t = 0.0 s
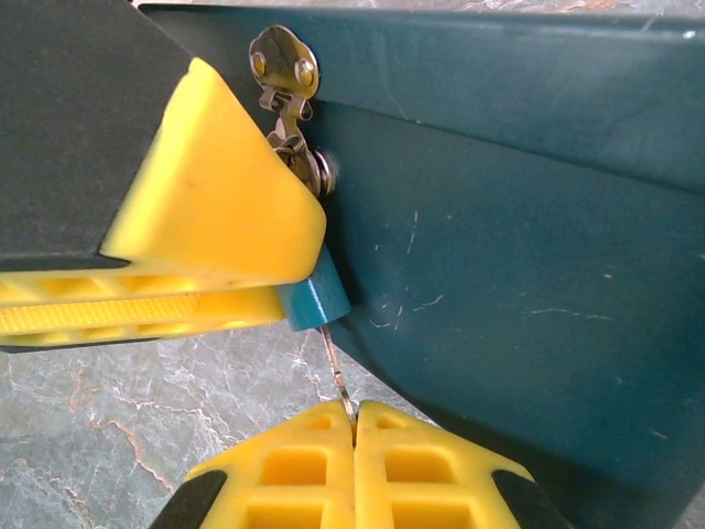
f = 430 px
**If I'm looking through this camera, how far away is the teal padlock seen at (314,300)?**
8.9 centimeters.

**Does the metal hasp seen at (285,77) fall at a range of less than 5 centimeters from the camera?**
No.

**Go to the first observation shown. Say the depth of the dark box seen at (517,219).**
6.6 centimeters.

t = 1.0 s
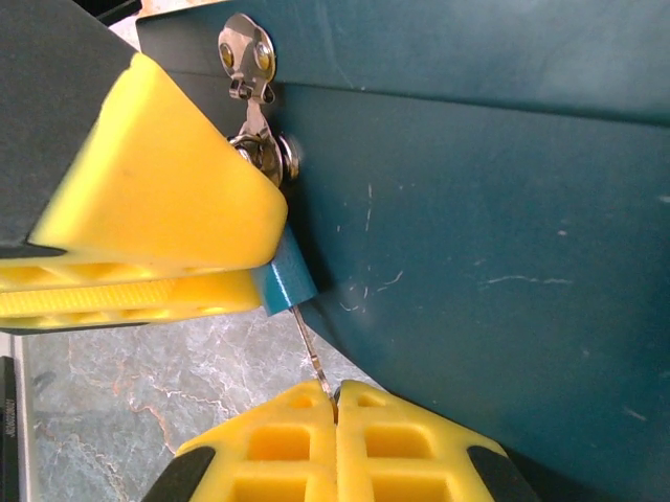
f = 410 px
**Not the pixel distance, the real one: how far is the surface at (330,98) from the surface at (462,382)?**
5.1 centimeters.

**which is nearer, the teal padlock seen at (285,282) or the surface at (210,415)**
The teal padlock seen at (285,282).

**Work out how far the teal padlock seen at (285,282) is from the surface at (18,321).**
6.1 centimeters.

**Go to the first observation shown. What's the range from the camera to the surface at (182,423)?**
22.4 centimeters.

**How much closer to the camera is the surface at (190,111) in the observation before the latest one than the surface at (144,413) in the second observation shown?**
20.1 centimeters.

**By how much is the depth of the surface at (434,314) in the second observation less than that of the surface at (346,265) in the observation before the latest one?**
3.3 centimeters.

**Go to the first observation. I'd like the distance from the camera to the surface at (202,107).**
6.5 centimeters.

